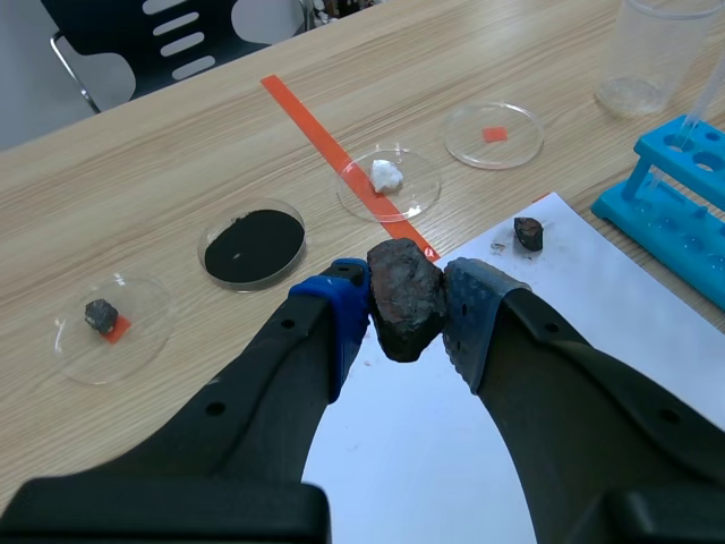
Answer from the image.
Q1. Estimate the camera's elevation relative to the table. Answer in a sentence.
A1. It's 27.4 cm up.

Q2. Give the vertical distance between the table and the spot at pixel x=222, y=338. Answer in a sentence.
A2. It's 0.0 cm up.

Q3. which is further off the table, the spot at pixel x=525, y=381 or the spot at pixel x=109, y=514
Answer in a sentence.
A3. The spot at pixel x=109, y=514 is higher.

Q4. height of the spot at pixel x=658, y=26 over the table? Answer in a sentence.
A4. It's 7.6 cm up.

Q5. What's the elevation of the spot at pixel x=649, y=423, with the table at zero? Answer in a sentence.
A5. It's 20.3 cm up.

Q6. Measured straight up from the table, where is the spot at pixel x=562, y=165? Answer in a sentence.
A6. It's 0.0 cm up.

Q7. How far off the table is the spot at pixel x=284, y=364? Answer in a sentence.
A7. It's 19.8 cm up.

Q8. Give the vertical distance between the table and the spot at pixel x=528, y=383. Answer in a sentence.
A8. It's 18.4 cm up.

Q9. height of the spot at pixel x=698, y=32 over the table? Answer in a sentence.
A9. Its height is 7.1 cm.

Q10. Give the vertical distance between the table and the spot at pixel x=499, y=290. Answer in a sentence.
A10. It's 19.1 cm up.

